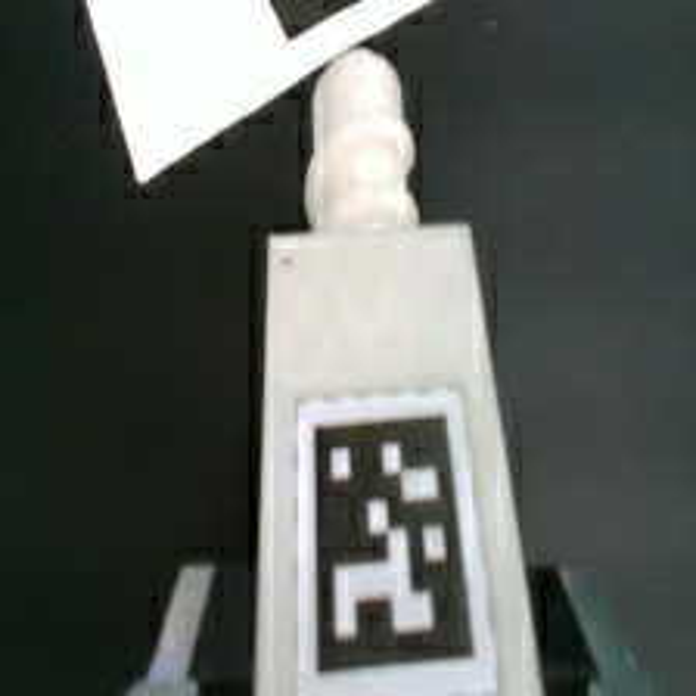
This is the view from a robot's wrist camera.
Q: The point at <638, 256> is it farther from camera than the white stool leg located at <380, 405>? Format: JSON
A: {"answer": true}
